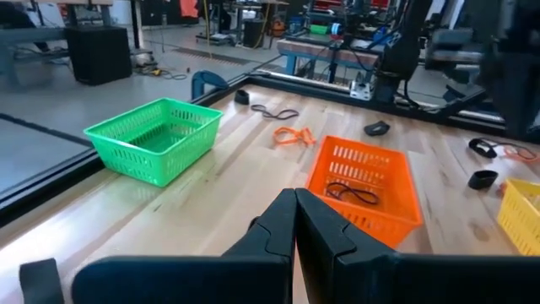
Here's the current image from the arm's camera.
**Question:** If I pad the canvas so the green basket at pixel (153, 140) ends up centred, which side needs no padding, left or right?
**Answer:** right

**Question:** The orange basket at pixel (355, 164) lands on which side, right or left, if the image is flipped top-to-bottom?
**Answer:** right

